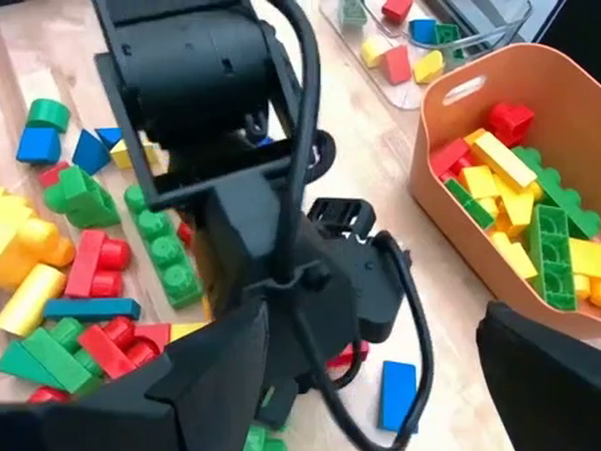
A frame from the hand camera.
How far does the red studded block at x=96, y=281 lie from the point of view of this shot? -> About 375 millimeters.
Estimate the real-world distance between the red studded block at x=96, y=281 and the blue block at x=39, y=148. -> I'd say 165 millimeters.
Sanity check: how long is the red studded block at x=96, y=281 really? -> That's around 57 millimeters.
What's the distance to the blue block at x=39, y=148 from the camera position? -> The camera is 429 millimeters from the blue block at x=39, y=148.
